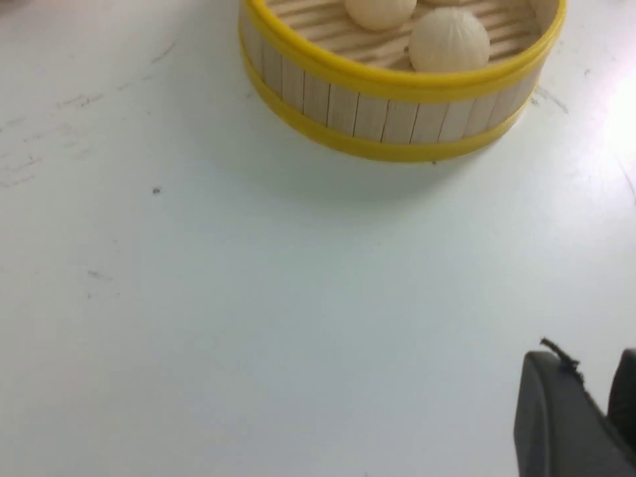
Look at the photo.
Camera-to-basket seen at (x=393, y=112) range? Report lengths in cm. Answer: 36.2 cm
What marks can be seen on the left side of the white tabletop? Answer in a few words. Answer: Dark scuffs and specks
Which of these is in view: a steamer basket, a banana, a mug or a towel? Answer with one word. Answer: Basket
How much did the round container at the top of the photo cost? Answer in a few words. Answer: Can't tell from the photo.
